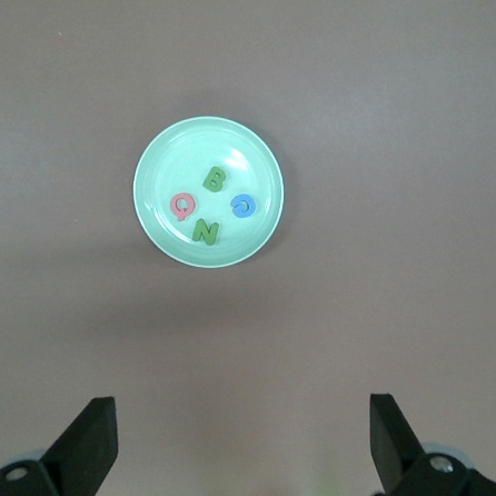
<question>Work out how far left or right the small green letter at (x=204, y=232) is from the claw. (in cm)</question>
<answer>left 7.8</answer>
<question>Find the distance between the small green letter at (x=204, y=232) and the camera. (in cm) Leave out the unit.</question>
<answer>59.3</answer>
